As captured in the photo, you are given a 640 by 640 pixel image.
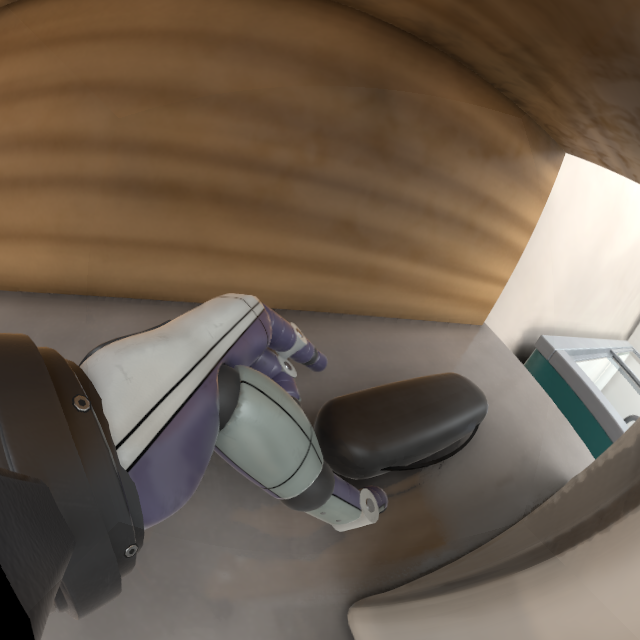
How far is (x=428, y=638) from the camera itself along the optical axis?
51mm

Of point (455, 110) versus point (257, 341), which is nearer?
point (257, 341)

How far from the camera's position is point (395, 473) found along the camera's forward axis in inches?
7.18

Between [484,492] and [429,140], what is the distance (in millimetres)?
305

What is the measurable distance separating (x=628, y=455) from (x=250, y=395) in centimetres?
14.1

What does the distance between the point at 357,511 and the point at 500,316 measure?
1.609 feet

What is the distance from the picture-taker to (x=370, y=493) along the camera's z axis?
0.116 meters

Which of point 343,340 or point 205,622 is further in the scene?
point 343,340

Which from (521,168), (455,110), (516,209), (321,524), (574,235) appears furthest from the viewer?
(574,235)

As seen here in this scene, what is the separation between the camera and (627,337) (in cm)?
99.2

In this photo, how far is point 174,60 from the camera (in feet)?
0.464

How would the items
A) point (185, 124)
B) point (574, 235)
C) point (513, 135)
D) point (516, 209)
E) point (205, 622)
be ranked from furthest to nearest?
point (574, 235)
point (516, 209)
point (513, 135)
point (185, 124)
point (205, 622)

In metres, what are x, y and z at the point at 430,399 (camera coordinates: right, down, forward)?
(0.078, 0.056, 0.194)

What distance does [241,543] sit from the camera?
121 millimetres

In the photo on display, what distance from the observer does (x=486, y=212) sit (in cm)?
29.3

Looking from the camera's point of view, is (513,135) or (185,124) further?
(513,135)

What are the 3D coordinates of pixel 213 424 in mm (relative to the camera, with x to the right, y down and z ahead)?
(-27, 26, 68)

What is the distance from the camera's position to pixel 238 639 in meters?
0.077

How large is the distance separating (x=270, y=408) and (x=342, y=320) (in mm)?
246

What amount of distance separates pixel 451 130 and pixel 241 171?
199 mm

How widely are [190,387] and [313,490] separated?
2.18 inches

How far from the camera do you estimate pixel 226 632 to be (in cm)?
7.8

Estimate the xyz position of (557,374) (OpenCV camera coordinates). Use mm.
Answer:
(456, 105, 439)
